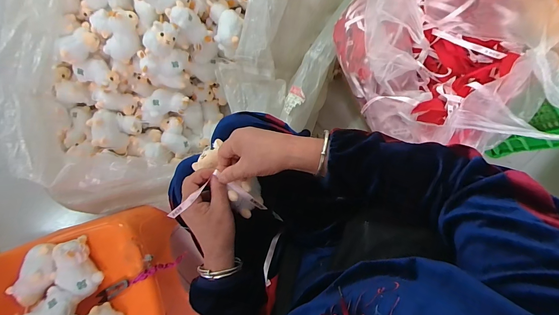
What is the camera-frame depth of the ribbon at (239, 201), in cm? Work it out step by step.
Edge pixels: (172, 210), (266, 209)
True size parallel to the image plane ~ 14.3 cm
Apparent size = sqrt((266 - 172)**2 + (210 - 209)**2) = 94 px
Focal length ~ 290 px
Depth = focal length * true size / apparent size = 290 * 14.3 / 94 = 44.1 cm
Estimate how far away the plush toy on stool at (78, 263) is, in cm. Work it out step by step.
Edge pixels: (62, 242), (87, 297)
True size parallel to the image plane ~ 12.6 cm
Apparent size = sqrt((87 - 62)**2 + (297 - 242)**2) = 60 px
Depth = focal length * true size / apparent size = 290 * 12.6 / 60 = 60.9 cm
